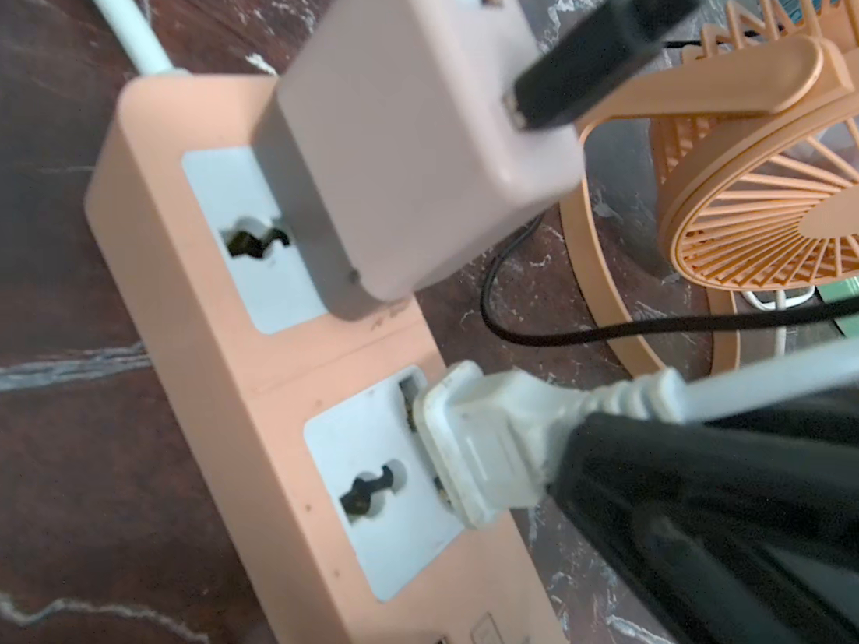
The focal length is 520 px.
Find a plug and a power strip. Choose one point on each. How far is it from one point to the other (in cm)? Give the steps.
Plug: at (405, 172), depth ≈ 7.8 cm
Power strip: at (389, 591), depth ≈ 9.6 cm
Offset across the image ≈ 6.5 cm
Depth offset = 9.6 − 7.8 = 1.8 cm
Total distance = √(offset across the image² + depth offset²) = √(6.5² + 1.8²) = 6.7 cm
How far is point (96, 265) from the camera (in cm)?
11.0
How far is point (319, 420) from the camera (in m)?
0.10
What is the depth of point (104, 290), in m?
0.11
